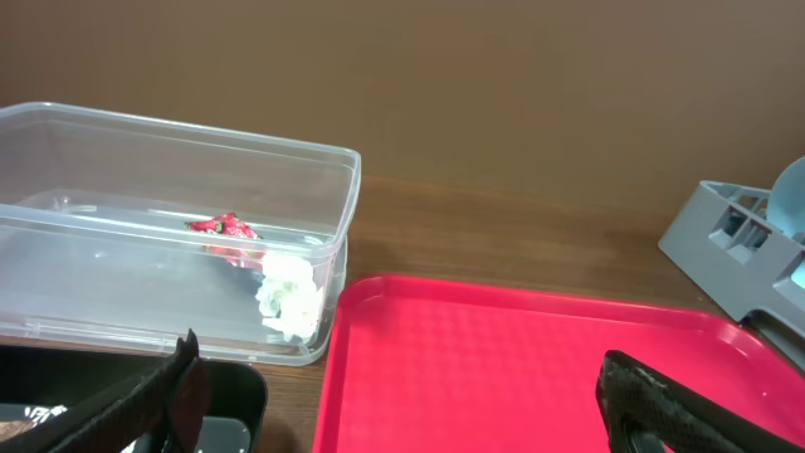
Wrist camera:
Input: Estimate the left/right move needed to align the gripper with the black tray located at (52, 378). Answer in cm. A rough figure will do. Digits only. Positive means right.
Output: -20
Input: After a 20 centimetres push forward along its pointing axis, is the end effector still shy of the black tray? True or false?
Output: False.
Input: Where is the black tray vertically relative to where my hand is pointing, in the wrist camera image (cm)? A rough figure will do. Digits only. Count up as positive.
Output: -11
